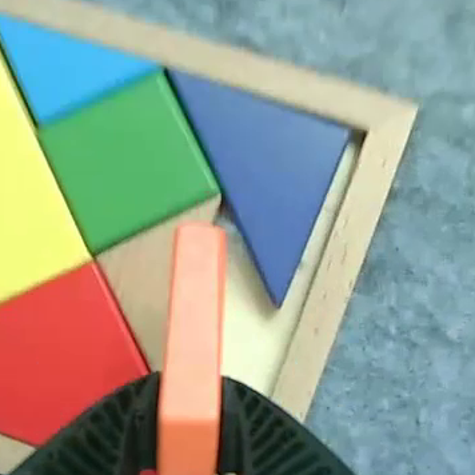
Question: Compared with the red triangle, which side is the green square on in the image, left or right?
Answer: right

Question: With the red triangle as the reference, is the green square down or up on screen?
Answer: up

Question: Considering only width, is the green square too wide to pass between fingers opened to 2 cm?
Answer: Yep

